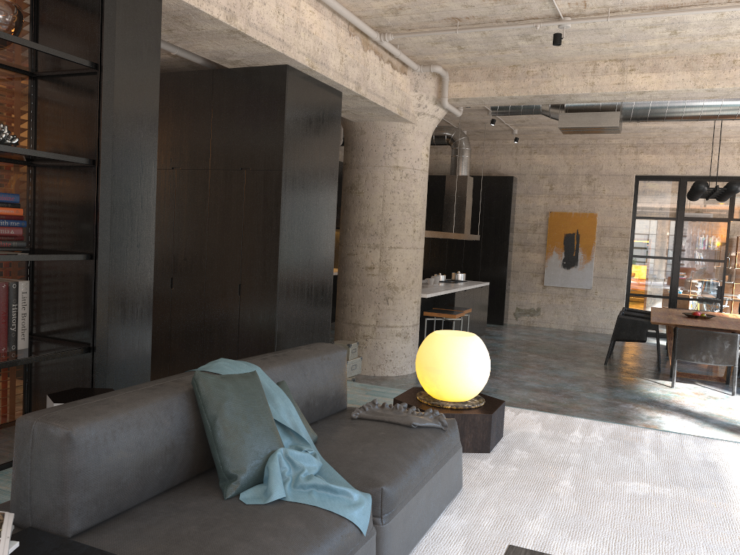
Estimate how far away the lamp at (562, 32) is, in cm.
558.8
